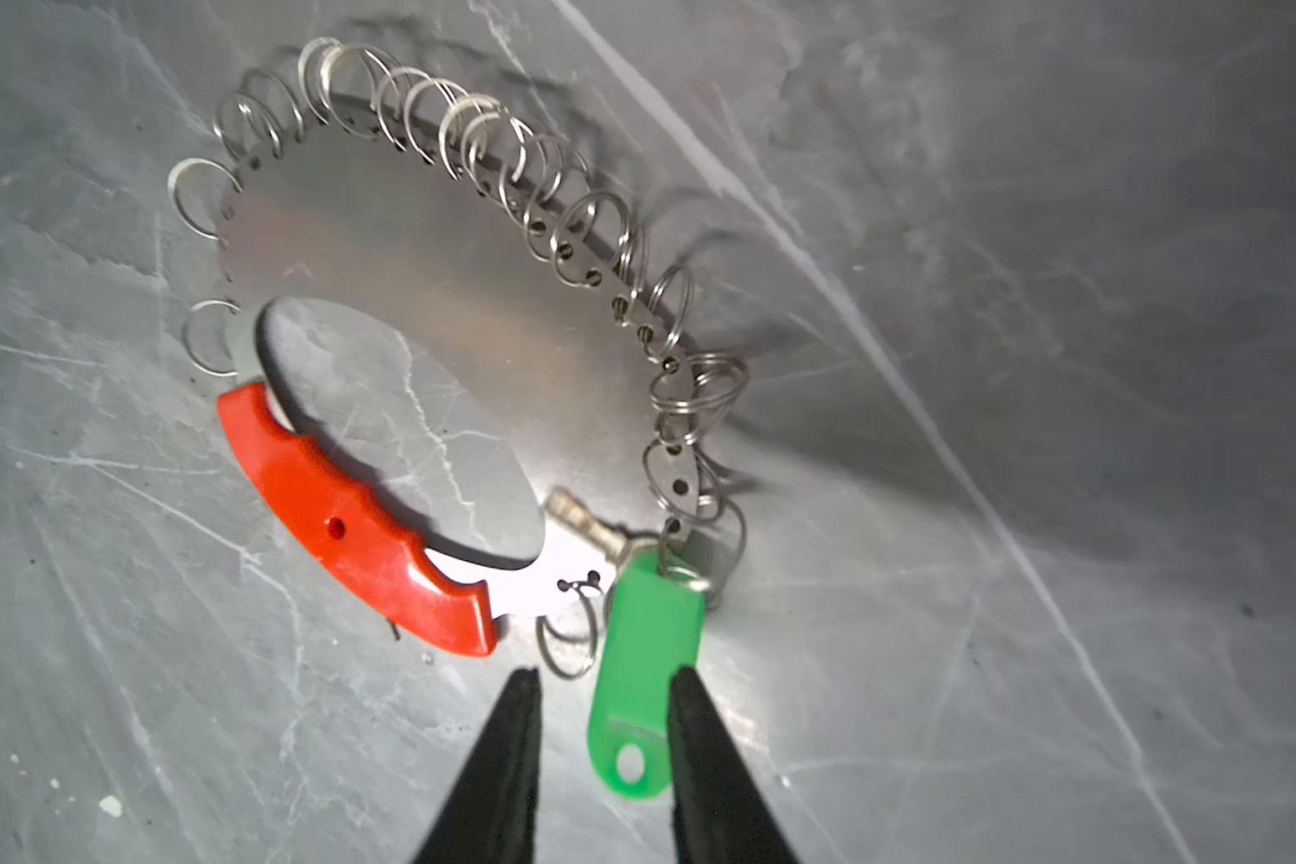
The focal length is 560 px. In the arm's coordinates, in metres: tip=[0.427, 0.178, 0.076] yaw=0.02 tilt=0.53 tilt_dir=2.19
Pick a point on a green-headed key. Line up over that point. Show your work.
Green-headed key: at (646, 654)
Spot straight below the gripper: (650, 590)
Gap right in the picture ≈ 0.001 m
Gap up in the picture ≈ -0.010 m
Picture right, in the arm's axes = (cos(yaw), sin(yaw)) = (cos(0.02), sin(0.02)) = (1.000, 0.020)
Picture up, in the arm's axes = (-sin(yaw), cos(yaw)) = (-0.020, 1.000)
Move = gap right × picture right + gap up × picture up = 0.001 × (1.000, 0.020) + (-0.010) × (-0.020, 1.000) = (0.001, -0.010) m
New position = tip + move = (0.427, 0.178) + (0.001, -0.010) = (0.428, 0.168) m
Distance to move = √(0.001² + (-0.010)²) = 0.010 m
Lined up already (within 0.02 m)? 0.010 < 0.02, so yes
